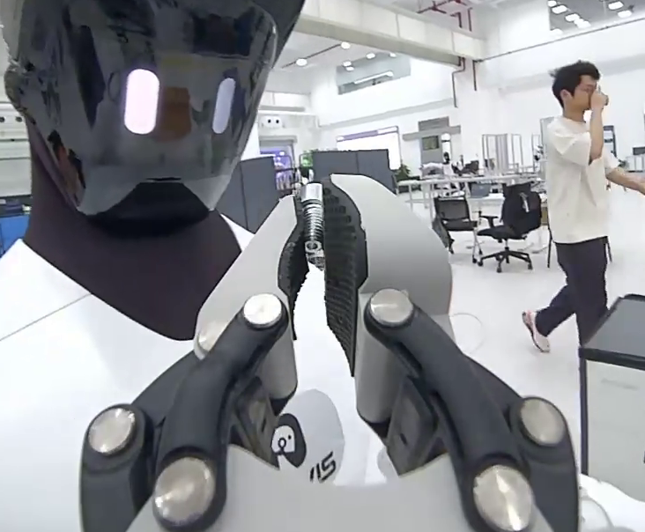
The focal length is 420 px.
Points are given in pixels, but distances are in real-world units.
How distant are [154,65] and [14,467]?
216 millimetres

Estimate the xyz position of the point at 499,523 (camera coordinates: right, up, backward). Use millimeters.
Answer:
(23, -33, -57)

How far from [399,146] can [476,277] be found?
9.137 feet

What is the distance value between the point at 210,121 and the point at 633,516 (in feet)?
1.813

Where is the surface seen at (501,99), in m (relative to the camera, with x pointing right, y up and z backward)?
(2.954, 2.780, -6.611)

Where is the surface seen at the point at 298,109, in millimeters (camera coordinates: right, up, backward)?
(-404, 2166, -5722)

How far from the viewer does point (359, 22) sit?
18.268 feet

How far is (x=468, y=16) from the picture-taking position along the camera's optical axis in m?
6.428

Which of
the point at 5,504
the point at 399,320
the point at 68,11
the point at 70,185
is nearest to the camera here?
the point at 399,320

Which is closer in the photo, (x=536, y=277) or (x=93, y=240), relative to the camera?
(x=93, y=240)

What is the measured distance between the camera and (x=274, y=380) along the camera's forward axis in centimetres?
9.4

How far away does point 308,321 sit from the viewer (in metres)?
0.333

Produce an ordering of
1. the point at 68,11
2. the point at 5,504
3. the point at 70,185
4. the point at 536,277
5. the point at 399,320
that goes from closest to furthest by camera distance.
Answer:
the point at 399,320
the point at 68,11
the point at 5,504
the point at 70,185
the point at 536,277

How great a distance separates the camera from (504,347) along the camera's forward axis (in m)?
2.809

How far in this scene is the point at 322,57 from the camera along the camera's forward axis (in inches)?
229.22

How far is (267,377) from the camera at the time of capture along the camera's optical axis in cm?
9.2

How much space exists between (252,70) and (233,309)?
0.214 m

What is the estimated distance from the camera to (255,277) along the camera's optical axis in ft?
0.334

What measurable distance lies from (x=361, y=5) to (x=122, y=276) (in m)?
6.584

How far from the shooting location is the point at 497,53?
6580 mm

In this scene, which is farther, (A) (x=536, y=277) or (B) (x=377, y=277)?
(A) (x=536, y=277)

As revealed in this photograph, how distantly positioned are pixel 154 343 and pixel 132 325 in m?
0.018

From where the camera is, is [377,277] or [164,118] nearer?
[377,277]
